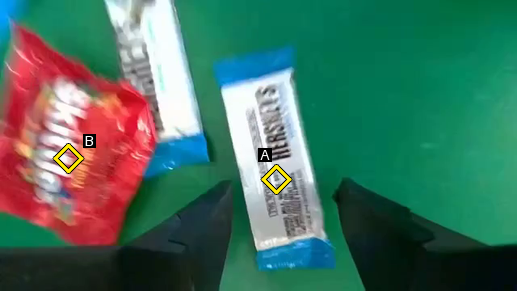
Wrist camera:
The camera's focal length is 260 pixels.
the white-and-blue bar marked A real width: 32 mm
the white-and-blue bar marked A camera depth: 117 mm
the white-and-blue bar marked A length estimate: 97 mm
